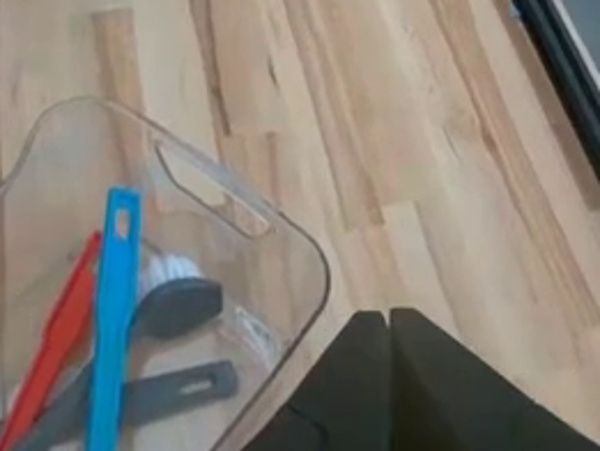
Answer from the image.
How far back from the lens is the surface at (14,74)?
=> about 20.0 in
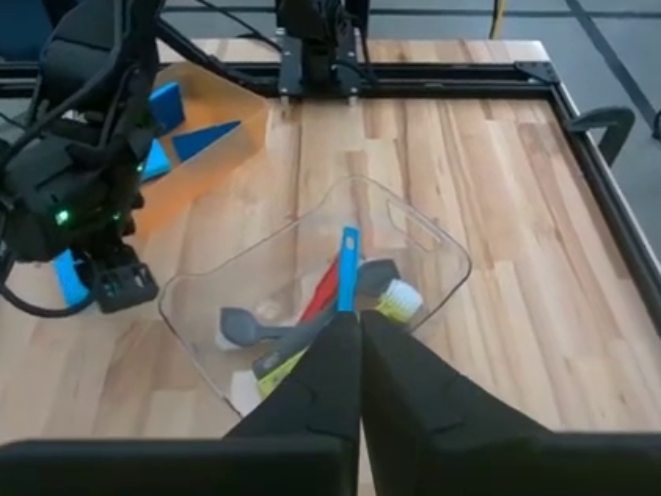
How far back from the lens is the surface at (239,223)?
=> about 25.0 in
